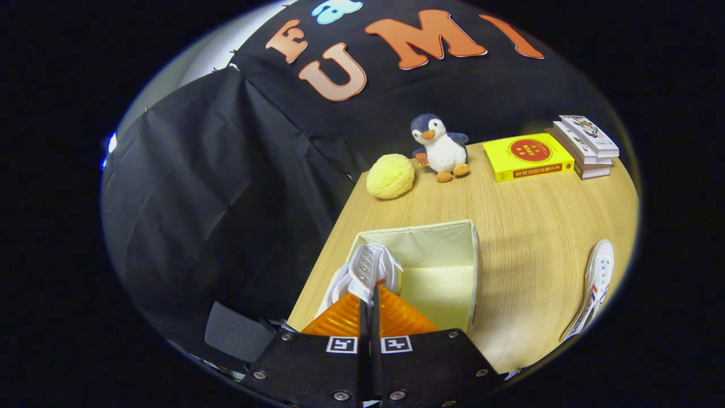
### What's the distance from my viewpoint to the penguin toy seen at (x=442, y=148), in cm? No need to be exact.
The z-distance from the camera to the penguin toy seen at (x=442, y=148) is 48 cm.

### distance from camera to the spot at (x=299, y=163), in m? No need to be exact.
The spot at (x=299, y=163) sits 0.93 m from the camera.

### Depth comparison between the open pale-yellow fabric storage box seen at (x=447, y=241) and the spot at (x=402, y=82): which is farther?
Of the open pale-yellow fabric storage box seen at (x=447, y=241) and the spot at (x=402, y=82), the more distant from the viewpoint is the spot at (x=402, y=82).

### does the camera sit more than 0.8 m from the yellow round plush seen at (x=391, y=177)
no

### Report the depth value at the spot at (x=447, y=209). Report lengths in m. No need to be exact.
The estimated depth of the spot at (x=447, y=209) from the camera is 0.45 m.

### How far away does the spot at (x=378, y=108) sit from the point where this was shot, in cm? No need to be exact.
Relative to the camera, the spot at (x=378, y=108) sits at a depth of 70 cm.

